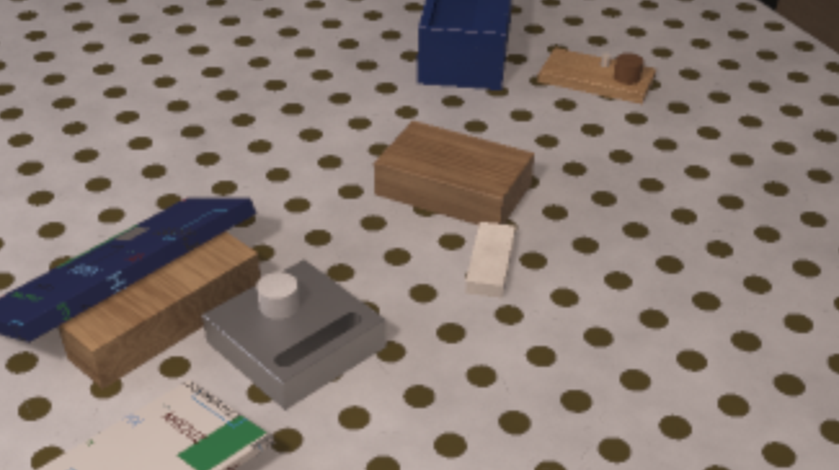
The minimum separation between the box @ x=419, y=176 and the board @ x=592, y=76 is 142 mm.
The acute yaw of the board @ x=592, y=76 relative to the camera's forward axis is 69°.
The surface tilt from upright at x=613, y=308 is 90°.
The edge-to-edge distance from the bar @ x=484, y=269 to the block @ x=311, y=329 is 71 mm.
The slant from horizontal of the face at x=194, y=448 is 12°.
